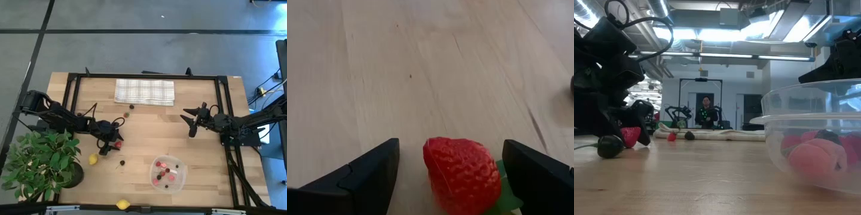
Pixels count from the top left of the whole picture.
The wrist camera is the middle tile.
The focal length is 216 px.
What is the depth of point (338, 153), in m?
0.110
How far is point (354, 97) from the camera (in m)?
0.125
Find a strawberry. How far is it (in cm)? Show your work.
Pixel: (461, 175)
Edges: (430, 183), (497, 166)
Size in the image = sqrt((497 - 430)**2 + (183 - 166)**2) = 69 px
True size ~ 2.8 cm
Depth = focal length * true size / size in the image = 216 * 2.8 / 69 = 8.8 cm
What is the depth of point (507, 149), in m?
0.100
